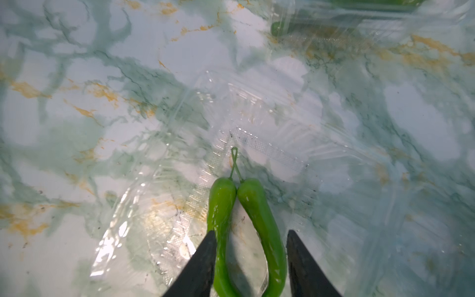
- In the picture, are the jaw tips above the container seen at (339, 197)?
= no
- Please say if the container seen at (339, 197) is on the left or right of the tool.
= right
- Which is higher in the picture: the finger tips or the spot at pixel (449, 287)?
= the finger tips
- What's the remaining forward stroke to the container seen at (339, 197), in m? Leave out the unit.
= 0.051
